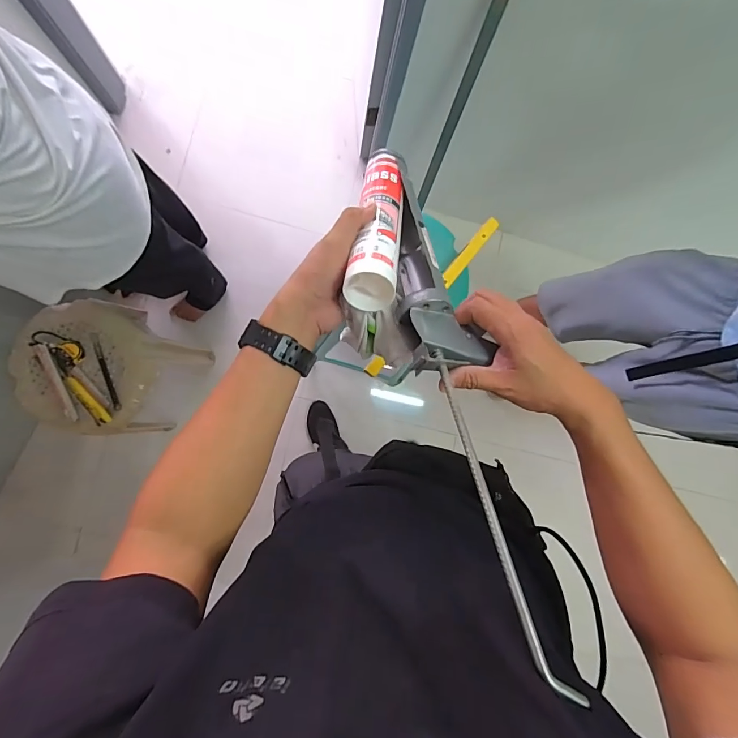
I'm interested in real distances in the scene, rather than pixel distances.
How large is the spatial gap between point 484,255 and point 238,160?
41.74 inches

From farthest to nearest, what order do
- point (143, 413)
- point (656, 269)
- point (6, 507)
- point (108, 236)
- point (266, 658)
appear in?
point (6, 507) → point (143, 413) → point (656, 269) → point (108, 236) → point (266, 658)

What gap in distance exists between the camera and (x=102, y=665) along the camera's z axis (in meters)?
0.218

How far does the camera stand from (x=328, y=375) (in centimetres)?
141.1

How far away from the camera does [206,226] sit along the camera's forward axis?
5.617 feet

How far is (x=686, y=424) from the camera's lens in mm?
741

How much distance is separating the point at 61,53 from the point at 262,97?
73.7 cm

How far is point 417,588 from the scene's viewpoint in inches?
12.50

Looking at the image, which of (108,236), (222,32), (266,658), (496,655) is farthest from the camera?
(222,32)

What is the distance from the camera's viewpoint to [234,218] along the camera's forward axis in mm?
1743

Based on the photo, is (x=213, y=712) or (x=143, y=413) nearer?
(x=213, y=712)

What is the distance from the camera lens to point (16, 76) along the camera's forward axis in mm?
518

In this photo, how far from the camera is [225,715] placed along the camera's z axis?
0.633ft

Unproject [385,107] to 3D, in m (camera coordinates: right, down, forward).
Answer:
(0.044, -0.684, 1.060)

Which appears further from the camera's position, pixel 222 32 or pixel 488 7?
pixel 222 32

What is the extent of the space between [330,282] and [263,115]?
164.8 cm

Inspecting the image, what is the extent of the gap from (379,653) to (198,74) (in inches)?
75.41

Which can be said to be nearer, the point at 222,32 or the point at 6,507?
the point at 6,507

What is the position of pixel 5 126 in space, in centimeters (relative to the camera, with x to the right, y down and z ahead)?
(-43.4, -29.0, 48.4)

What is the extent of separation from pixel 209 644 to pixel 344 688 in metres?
0.082

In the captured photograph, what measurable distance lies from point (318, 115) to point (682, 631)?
6.493ft

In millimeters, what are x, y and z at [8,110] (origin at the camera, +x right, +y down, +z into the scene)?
(-436, -312, 489)

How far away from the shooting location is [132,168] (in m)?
0.780
